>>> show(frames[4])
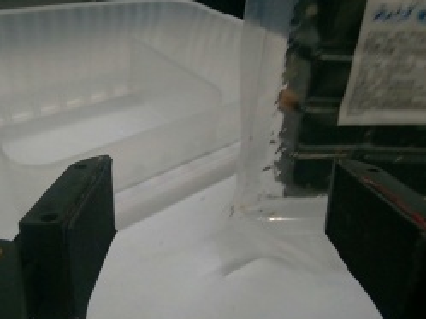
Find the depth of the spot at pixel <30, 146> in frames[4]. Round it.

29 centimetres.

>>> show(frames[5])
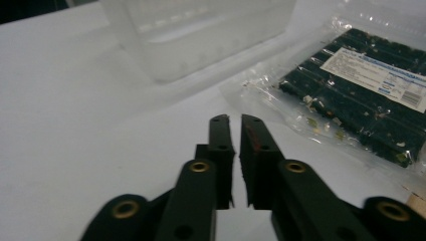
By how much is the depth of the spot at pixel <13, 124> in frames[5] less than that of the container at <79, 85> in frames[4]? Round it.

14 centimetres.

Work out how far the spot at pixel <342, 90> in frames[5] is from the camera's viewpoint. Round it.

22 centimetres.

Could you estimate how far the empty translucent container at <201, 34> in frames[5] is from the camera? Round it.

22 centimetres.

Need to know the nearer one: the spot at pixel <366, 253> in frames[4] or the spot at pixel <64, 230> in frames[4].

The spot at pixel <64, 230> in frames[4].

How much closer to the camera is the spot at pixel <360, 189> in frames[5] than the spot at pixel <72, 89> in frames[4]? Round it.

18 centimetres.

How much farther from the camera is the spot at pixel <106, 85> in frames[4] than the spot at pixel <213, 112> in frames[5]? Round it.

15 centimetres.

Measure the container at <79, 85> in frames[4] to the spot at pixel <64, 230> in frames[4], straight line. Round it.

31 centimetres.

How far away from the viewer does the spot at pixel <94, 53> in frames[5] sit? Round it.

28 centimetres.

